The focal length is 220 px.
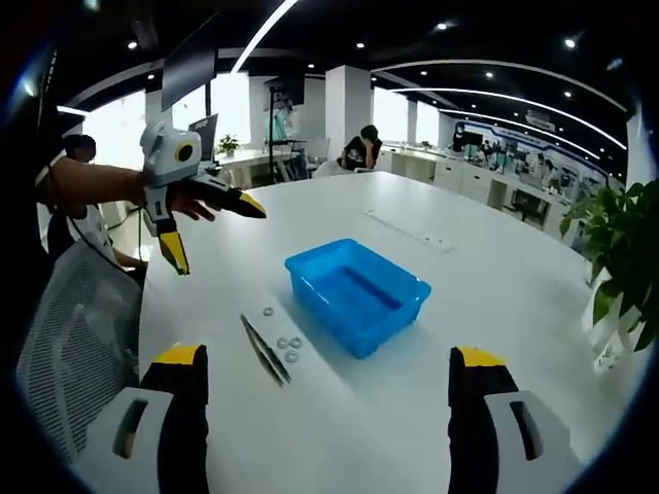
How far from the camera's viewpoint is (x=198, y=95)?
2.474 metres

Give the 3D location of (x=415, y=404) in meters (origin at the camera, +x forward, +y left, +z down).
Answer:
(0.168, -0.084, 0.154)

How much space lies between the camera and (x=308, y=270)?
0.327m

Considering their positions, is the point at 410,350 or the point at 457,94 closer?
the point at 410,350

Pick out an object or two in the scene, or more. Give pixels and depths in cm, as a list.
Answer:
- blue container (358, 288): 32.6 cm

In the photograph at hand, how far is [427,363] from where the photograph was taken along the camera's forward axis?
8.27 inches

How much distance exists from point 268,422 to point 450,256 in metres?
0.433

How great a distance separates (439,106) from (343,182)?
6.124 meters

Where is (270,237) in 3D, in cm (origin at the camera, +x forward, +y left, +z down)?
(47.8, 13.8, -3.3)

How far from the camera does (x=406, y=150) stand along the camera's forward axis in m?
3.134

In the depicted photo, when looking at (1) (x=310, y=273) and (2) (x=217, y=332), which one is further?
(1) (x=310, y=273)

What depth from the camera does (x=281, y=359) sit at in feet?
0.721

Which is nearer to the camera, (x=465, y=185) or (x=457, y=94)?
(x=465, y=185)

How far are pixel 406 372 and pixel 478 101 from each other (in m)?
6.453

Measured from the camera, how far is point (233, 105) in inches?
116.22

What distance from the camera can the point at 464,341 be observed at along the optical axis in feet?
0.758

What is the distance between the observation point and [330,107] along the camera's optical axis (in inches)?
146.12

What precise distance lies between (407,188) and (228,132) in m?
3.631
